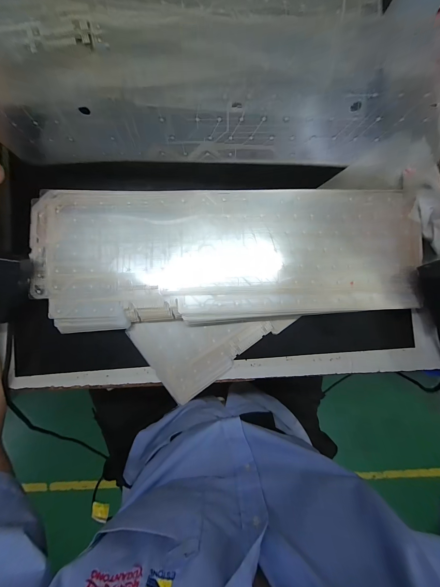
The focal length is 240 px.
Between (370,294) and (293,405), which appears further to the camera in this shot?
(293,405)

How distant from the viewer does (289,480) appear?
29.2 cm

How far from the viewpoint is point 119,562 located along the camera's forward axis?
0.609ft

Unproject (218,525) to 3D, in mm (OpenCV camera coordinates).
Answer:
(-2, 217, 222)

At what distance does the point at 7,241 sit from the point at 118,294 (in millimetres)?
158

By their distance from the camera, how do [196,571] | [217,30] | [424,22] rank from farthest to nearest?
[424,22], [217,30], [196,571]

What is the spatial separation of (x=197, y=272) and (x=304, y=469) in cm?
28.5

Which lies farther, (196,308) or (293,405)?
(293,405)

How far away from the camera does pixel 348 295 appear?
26.4cm

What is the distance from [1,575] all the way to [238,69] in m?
0.465

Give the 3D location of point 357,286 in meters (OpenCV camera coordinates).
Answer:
(0.154, -0.008, 0.266)

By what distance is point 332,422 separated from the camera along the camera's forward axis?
0.628 meters

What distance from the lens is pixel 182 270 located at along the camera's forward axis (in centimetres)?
25.9

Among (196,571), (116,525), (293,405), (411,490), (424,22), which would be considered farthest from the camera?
(293,405)

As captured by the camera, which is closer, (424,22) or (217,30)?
(217,30)

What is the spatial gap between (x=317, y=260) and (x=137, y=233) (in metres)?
0.203

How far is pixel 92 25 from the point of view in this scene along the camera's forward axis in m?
0.231

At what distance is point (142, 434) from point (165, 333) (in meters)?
0.279

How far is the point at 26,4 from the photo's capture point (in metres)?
0.230

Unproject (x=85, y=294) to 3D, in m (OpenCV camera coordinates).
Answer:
(-0.147, 0.001, 0.258)

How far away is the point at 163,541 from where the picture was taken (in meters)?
0.198

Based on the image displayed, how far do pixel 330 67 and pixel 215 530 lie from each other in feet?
1.576

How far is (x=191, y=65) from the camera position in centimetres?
23.6
